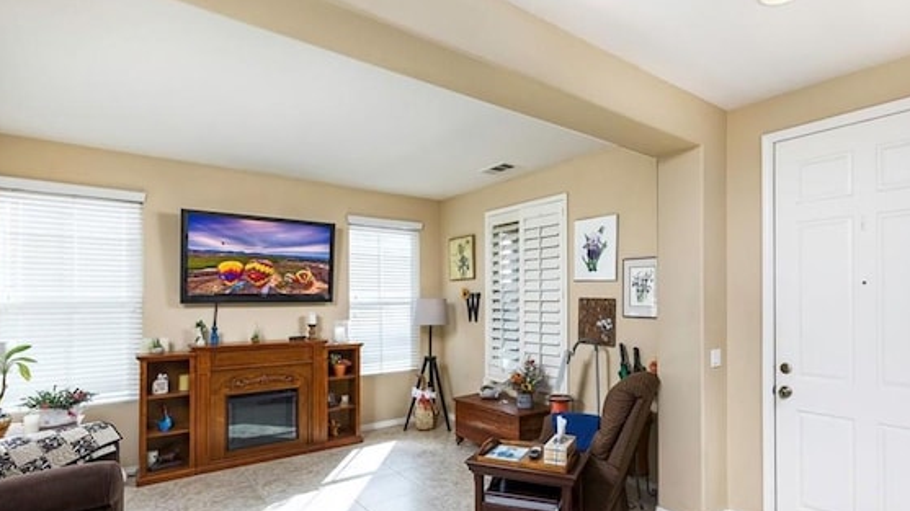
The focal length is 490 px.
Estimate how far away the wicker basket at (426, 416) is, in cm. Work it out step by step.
Opposite edges: (424, 399), (424, 431)
Physical span ≈ 35.5 cm
Span in pixels = 431 - 399 = 32 px
Depth = focal length * physical span / span in pixels = 490 * 35.5 / 32 = 543.6 cm
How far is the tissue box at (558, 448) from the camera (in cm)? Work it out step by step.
Opposite edges: (542, 450), (575, 450)
Physical span ≈ 16.4 cm
Span in pixels = 575 - 542 = 33 px
Depth = focal length * physical span / span in pixels = 490 * 16.4 / 33 = 243.5 cm
